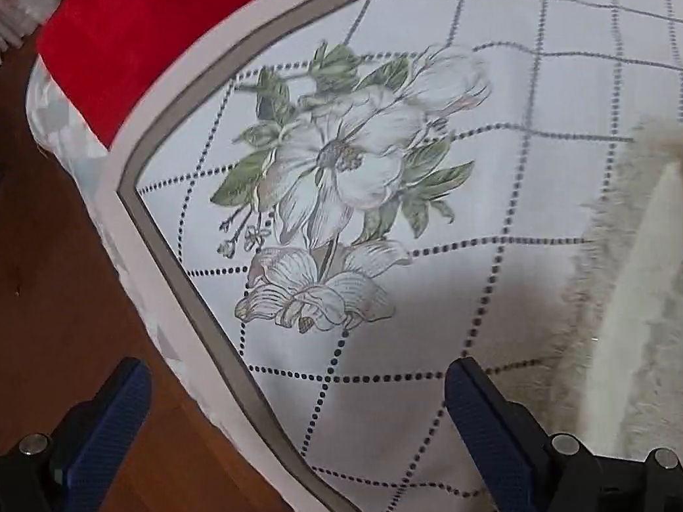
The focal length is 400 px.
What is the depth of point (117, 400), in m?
0.081
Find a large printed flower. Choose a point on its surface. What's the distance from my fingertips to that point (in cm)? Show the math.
Where the fingertips would meet: at (296, 350), depth ~ 13.1 cm
Large printed flower: at (337, 159), depth ~ 19.1 cm
Forward = object depth - fingertip depth = 19.1 - 13.1 = 6.0 cm
Right of the fingertips ~ 2.0 cm
Down from the fingertips ~ -7.7 cm
Straight-line distance = sqrt(forward**2 + right**2 + down**2) = sqrt(6.0**2 + 2.0**2 + (-7.7)**2) = 10.0 cm
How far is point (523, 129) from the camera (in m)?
0.157
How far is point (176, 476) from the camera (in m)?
0.695
